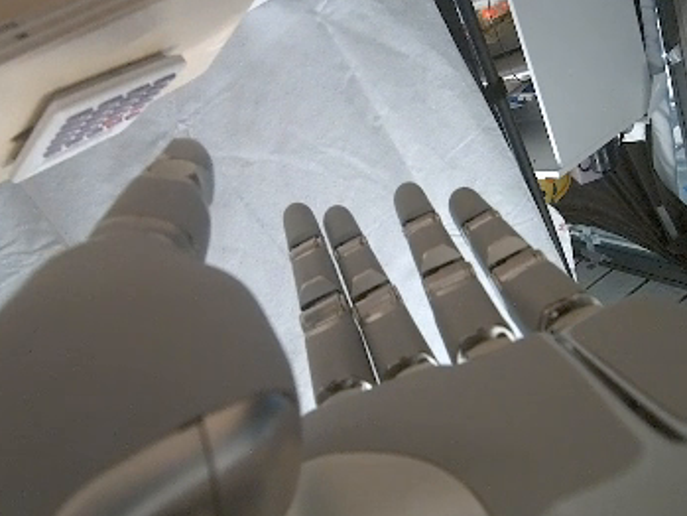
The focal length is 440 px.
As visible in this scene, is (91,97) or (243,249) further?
(243,249)

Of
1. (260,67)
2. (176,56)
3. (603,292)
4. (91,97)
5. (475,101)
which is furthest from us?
(603,292)

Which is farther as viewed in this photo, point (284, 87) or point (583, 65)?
point (583, 65)

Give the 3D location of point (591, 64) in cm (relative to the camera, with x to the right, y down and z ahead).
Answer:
(83.9, -60.4, 148.9)

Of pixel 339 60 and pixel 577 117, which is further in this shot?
pixel 577 117

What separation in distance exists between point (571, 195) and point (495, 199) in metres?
1.685

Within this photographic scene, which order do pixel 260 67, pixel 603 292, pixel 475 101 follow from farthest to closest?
pixel 603 292, pixel 475 101, pixel 260 67

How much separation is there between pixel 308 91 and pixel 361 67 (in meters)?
0.076

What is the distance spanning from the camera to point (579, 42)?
4.783 ft

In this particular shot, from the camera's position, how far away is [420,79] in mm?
584

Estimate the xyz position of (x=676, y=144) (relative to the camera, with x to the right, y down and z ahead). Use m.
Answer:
(1.236, -0.387, 1.634)

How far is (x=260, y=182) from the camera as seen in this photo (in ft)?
1.790

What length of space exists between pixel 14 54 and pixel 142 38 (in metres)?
0.046

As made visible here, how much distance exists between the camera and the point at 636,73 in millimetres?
1564

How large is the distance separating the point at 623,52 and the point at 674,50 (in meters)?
0.147

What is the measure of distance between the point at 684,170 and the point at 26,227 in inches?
80.39

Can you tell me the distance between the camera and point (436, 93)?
0.594m

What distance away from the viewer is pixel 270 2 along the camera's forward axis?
0.517m

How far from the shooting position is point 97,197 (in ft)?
1.611

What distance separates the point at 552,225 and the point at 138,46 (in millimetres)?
686

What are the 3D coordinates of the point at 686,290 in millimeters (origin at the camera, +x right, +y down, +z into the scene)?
(1519, 133, 1946)

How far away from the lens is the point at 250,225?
0.551 metres

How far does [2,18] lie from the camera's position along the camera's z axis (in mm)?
117
